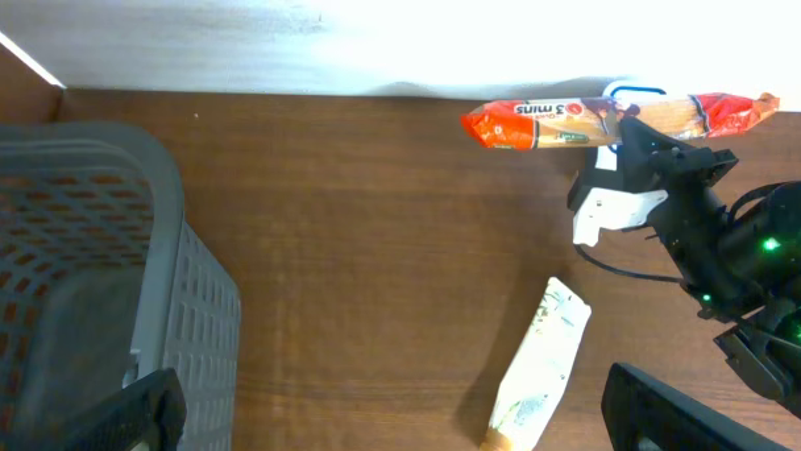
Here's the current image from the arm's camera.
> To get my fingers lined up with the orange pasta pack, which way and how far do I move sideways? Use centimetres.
17.2 cm to the right
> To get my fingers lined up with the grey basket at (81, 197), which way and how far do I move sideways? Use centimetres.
26.2 cm to the left
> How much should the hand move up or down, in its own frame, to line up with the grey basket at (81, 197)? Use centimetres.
5.1 cm down
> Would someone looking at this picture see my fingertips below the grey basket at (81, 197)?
yes
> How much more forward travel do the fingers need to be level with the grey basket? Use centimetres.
25.9 cm
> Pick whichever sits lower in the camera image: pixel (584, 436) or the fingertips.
pixel (584, 436)
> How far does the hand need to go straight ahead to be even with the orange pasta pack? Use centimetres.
39.7 cm
